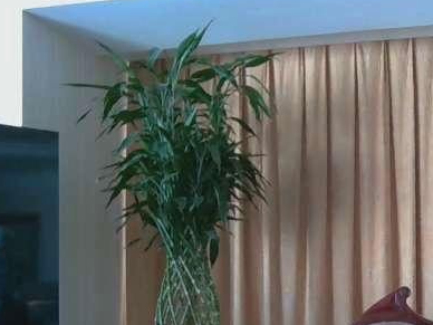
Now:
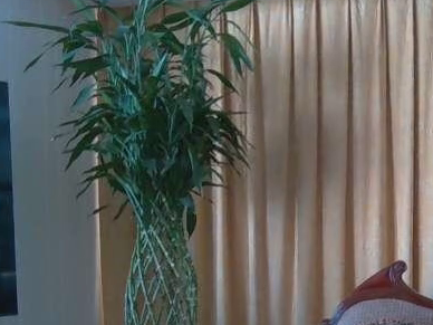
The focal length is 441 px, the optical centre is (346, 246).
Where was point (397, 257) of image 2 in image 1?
[402, 283]
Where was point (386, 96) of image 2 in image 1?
[390, 137]
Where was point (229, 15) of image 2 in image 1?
[248, 69]
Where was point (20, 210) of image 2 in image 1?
[59, 243]
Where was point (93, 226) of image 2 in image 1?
[121, 257]
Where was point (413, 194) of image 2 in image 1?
[415, 226]
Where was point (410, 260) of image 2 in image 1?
[413, 286]
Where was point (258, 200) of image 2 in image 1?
[272, 232]
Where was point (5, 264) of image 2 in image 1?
[50, 291]
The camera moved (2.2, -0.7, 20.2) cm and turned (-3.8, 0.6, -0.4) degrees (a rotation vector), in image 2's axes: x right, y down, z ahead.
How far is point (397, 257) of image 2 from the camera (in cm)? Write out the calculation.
In image 1: (402, 283)
Lens distortion: small
Without the rotation = (402, 283) rotated by (3.8, -0.6, 0.4) degrees = (397, 254)
Shift in y = 254 - 257 = -3 px, too small to triangulate
Depth by eye ~ 242.2 cm
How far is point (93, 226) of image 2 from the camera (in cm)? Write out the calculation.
In image 1: (121, 257)
Lens distortion: small
Without the rotation = (121, 257) rotated by (3.8, -0.6, 0.4) degrees = (115, 226)
Shift in x = 115 - 93 = 22 px
Pixels from centre = 115 - 346 = -231 px
Depth = (focal length * move right - pixels from centre * move ahead) / shift = (441 * 2.2 - (-231) * 20.2) / 22 = (970.2 - (-4666.2)) / 22 = 5636.4 / 22 = 256.2 cm
